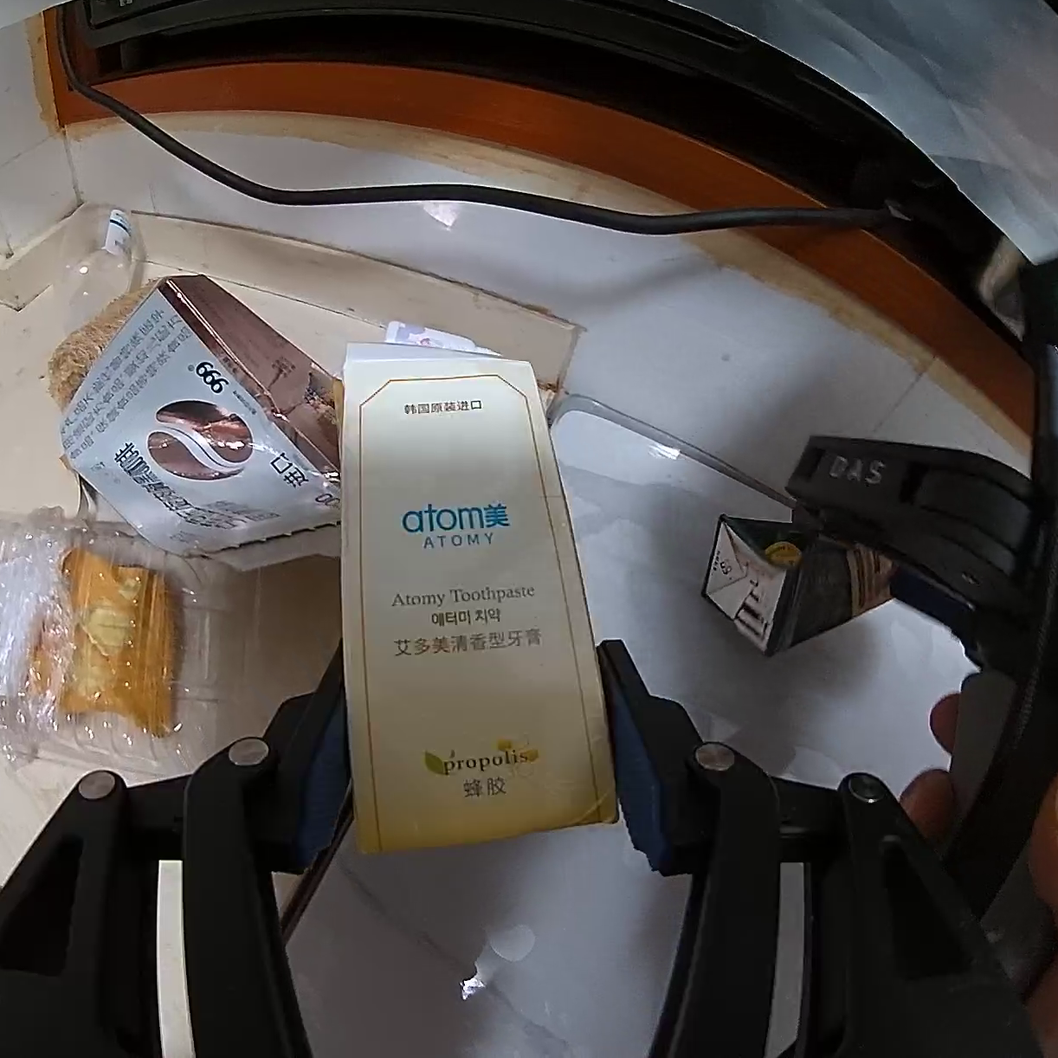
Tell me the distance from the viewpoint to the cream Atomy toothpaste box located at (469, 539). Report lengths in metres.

0.111 metres

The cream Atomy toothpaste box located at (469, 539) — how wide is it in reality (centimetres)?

5.0 centimetres

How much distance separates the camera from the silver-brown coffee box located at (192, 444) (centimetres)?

19.3 centimetres

